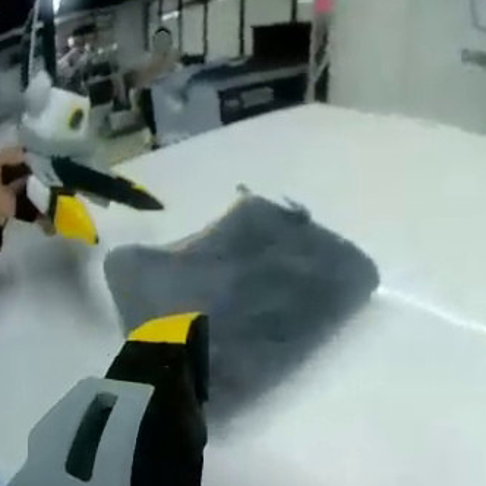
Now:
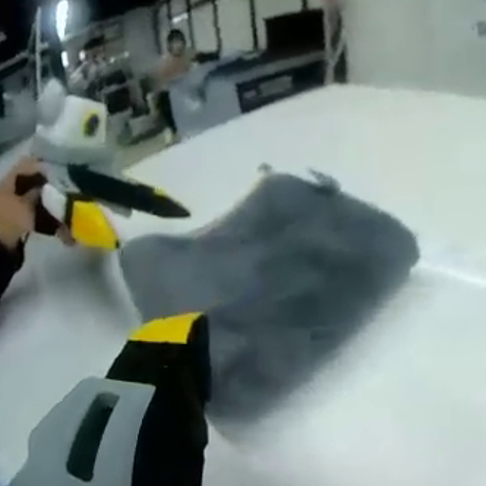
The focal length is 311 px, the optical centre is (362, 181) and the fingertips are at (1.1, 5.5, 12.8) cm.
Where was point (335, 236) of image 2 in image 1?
[305, 260]
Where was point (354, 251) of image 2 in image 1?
[321, 275]
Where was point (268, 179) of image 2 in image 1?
[245, 201]
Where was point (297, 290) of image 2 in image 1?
[269, 307]
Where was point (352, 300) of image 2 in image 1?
[316, 320]
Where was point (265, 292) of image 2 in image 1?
[239, 306]
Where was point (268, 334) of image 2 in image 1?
[239, 345]
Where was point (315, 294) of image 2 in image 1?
[284, 312]
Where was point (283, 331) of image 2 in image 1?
[253, 343]
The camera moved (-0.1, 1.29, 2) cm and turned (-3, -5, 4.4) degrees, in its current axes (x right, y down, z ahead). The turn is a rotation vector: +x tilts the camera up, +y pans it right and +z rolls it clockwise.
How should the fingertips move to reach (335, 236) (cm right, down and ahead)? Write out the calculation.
In image 1: (305, 260)
Lens distortion: too large to triangulate
Depth by eye ≈ 20.9 cm
Right of the camera = (x - centre x) * depth / focal length = (335 - 362) * 20.9 / 311 = -1.8 cm
Down from the camera = (y - centre y) * depth / focal length = (236 - 181) * 20.9 / 311 = 3.7 cm
Offset = (right, down, depth) - fingertips = (-1.8, 3.7, 20.9) - (1.1, 5.5, 12.8) = (-2.9, -1.8, 8.1) cm
Between the fingers? no
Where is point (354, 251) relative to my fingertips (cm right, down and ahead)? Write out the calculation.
In image 1: (321, 275)
Lens distortion: small
Without the rotation = (321, 275) rotated by (3, 5, -4.4) degrees = (355, 259)
Shift in y = 259 - 251 = 8 px, too small to triangulate
Depth by eye ≈ 20.5 cm
Right of the camera = (x - centre x) * depth / focal length = (354 - 362) * 20.5 / 311 = -0.5 cm
Down from the camera = (y - centre y) * depth / focal length = (251 - 181) * 20.5 / 311 = 4.6 cm
Offset = (right, down, depth) - fingertips = (-0.5, 4.6, 20.5) - (1.1, 5.5, 12.8) = (-1.6, -0.9, 7.7) cm
Between the fingers? no
